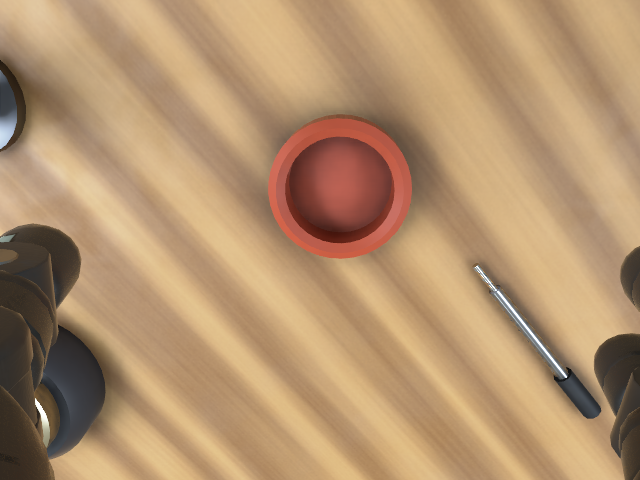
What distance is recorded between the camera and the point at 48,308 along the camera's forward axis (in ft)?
0.395

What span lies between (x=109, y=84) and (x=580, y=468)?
386mm

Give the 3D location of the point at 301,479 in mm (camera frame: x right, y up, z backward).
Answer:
(-13, -172, -359)

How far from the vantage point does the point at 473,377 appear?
323 mm

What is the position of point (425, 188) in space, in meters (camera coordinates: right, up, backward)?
(0.060, 0.029, -0.284)

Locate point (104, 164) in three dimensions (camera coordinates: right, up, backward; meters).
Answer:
(-0.125, 0.044, -0.290)

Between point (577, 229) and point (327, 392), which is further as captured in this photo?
point (327, 392)

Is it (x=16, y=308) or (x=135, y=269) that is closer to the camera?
(x=16, y=308)

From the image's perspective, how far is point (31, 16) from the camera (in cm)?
26.5

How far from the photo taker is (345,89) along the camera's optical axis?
0.269 m

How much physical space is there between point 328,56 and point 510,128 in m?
0.105

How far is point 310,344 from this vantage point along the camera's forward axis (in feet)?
1.057

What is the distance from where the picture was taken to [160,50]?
0.267 meters

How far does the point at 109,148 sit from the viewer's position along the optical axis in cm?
28.7

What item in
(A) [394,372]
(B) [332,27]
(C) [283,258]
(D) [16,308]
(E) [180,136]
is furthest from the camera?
(A) [394,372]

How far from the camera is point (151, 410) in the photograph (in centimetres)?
34.7

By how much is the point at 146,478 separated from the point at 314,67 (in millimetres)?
311

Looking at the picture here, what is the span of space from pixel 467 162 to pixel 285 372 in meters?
0.175

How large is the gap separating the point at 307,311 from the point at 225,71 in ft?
0.489

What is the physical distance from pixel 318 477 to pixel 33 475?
1.057ft

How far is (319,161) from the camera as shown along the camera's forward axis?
0.279 metres

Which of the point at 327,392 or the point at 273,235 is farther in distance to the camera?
the point at 327,392

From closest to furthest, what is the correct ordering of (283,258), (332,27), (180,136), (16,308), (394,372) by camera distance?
(16,308) < (332,27) < (180,136) < (283,258) < (394,372)
